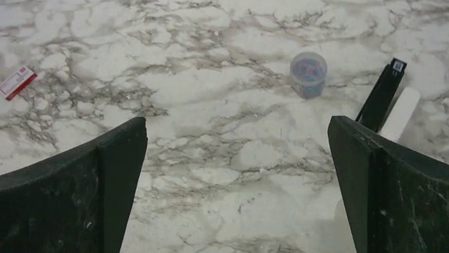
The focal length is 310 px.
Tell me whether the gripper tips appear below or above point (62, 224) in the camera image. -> In the camera image, the gripper tips are above point (62, 224).
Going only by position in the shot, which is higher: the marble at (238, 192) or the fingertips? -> In the shot, the fingertips appear higher than the marble at (238, 192).
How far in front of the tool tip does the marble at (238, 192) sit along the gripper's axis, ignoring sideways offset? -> That'd be 3.5 inches.
